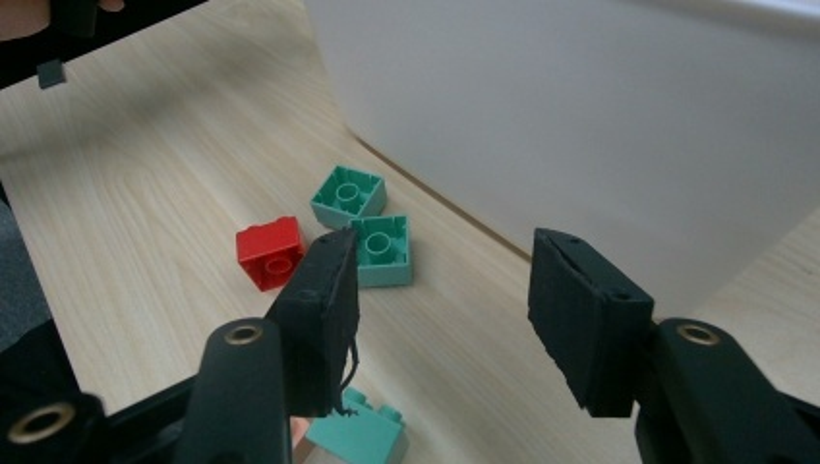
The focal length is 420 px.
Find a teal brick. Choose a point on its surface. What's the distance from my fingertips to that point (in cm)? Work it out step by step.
Where the fingertips would meet: at (442, 255), depth ≈ 11.2 cm
Teal brick: at (349, 198), depth ≈ 24.5 cm
Forward = object depth - fingertip depth = 24.5 - 11.2 = 13.3 cm
Right of the fingertips ≈ -4.4 cm
Down from the fingertips ≈ -2.6 cm
Total distance = √(forward² + right² + down²) = √(13.3² + (-4.4)² + (-2.6)²) = 14.2 cm
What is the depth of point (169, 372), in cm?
20.6
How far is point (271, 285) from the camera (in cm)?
22.7
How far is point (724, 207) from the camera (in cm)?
12.0
